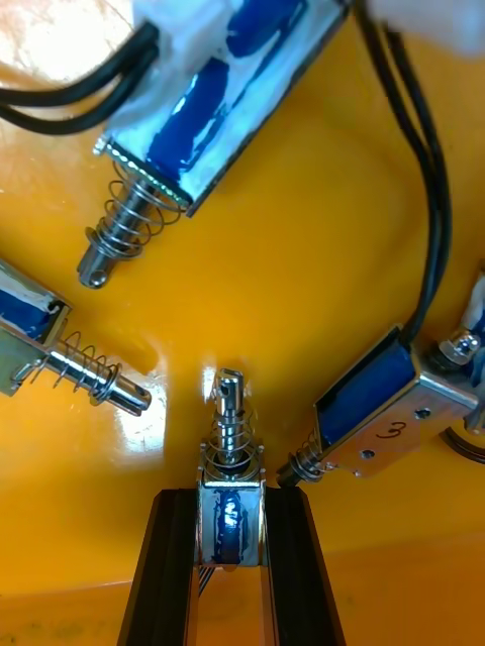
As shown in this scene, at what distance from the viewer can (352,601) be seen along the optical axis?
0.113m

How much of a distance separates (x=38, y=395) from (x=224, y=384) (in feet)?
0.139

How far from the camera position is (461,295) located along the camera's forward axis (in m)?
0.076

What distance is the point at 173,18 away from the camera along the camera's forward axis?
3.7 centimetres

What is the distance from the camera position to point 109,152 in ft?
0.165

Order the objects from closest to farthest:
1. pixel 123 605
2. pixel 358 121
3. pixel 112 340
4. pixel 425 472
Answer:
pixel 358 121
pixel 112 340
pixel 425 472
pixel 123 605

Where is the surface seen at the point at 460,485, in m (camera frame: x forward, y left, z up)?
(0.106, -0.061, -0.046)

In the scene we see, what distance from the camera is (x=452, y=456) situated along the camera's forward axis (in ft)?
0.329

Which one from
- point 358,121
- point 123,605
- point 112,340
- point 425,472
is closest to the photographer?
point 358,121

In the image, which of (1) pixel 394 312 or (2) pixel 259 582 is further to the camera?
(2) pixel 259 582

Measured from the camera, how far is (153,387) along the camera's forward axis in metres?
0.088

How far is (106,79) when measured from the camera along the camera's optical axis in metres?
0.038

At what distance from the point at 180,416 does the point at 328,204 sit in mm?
57

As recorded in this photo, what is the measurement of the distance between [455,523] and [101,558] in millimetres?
107

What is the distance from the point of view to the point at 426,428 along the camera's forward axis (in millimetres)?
74

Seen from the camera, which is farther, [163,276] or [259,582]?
[259,582]

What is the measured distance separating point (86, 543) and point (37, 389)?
0.200 ft

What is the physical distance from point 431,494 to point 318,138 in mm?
99

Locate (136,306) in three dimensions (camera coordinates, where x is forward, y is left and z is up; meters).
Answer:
(0.077, 0.019, 0.001)

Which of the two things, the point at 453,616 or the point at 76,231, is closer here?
the point at 76,231

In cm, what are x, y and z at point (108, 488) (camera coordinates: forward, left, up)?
(10.6, 3.3, -4.7)

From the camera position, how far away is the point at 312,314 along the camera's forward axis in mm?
78

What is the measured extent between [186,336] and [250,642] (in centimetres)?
9.5
